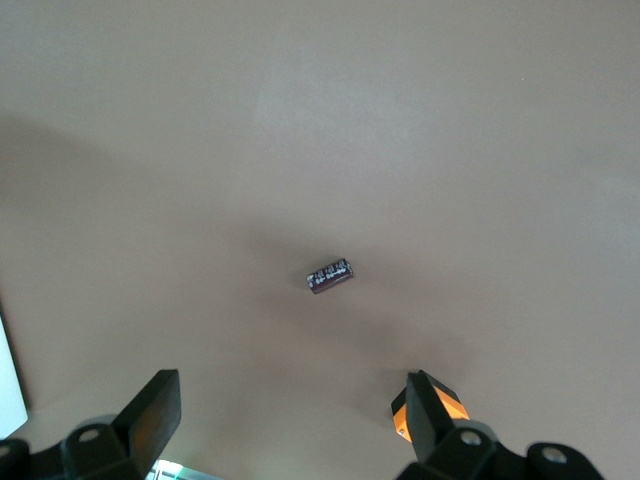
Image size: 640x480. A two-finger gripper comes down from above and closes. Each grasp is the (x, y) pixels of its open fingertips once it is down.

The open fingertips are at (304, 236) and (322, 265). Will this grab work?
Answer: No

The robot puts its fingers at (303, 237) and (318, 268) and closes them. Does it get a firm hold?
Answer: No

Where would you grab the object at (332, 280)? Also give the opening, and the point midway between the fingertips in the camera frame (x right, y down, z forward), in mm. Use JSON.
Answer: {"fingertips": [[322, 259], [337, 289]], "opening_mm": 50, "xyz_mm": [11, 47, 556]}

